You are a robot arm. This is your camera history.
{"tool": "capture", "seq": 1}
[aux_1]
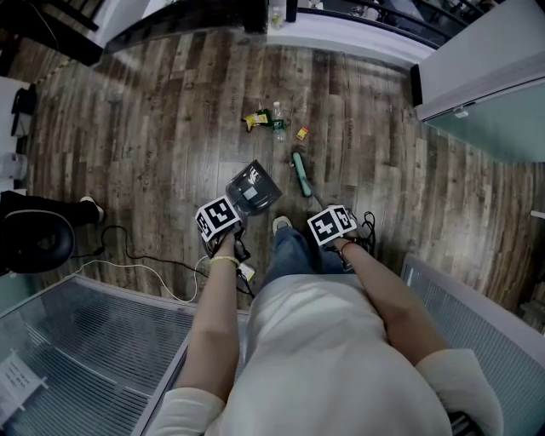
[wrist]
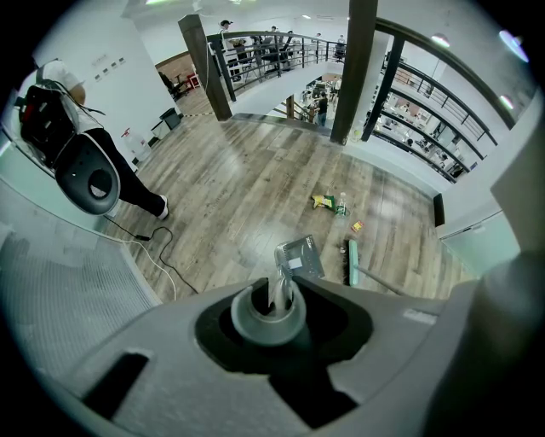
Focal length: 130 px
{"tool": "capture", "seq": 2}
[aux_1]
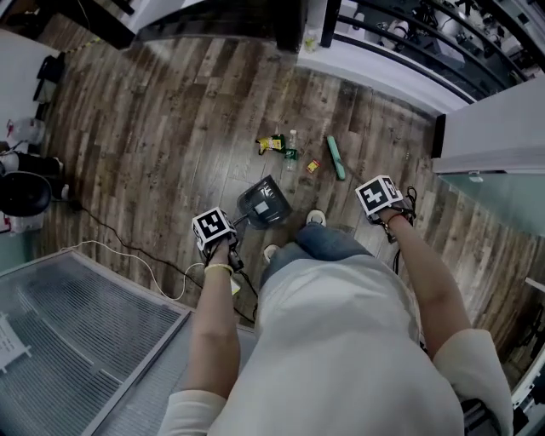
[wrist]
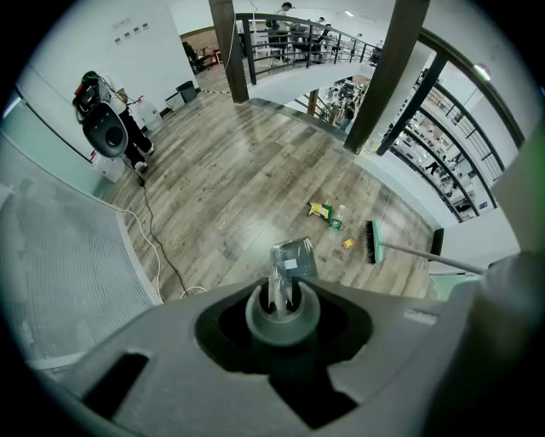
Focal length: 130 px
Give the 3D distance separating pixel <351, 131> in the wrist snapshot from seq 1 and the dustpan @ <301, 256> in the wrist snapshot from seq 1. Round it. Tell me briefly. About 107 centimetres.
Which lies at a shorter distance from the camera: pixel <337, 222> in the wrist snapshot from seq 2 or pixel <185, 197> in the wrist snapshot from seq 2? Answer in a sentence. It's pixel <337, 222> in the wrist snapshot from seq 2.
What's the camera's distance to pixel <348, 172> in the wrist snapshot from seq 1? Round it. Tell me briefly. Roughly 90 centimetres from the viewpoint.
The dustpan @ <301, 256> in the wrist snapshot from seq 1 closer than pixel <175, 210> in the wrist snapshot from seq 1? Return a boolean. True
